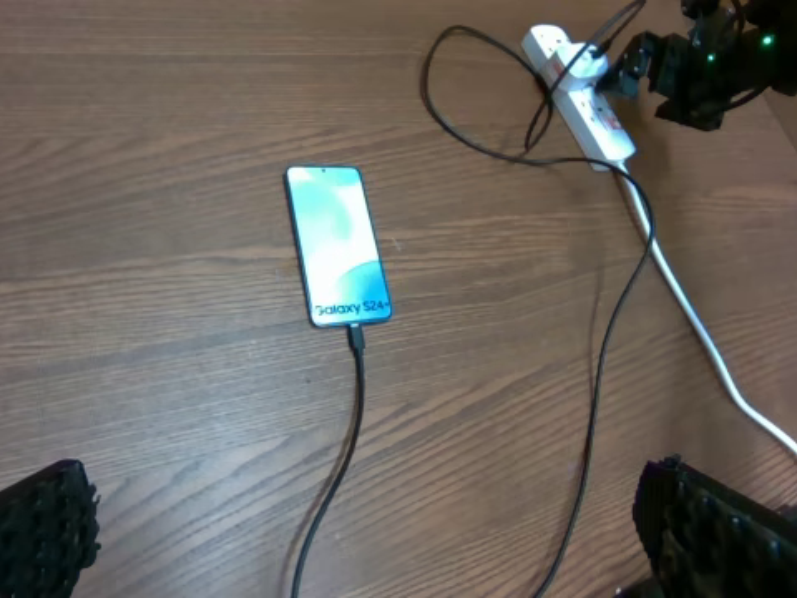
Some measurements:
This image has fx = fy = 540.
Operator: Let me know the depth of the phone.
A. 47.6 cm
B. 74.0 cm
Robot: A
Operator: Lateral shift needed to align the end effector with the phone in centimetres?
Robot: left by 0.9 cm
